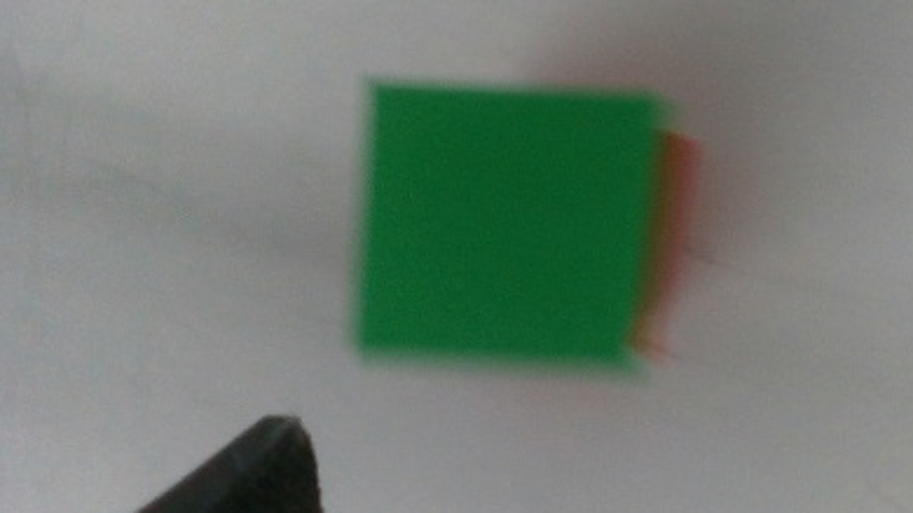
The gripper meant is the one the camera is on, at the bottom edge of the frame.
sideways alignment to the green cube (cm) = 1.8 to the left
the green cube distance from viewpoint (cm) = 16.8
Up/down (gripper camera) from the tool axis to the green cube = up
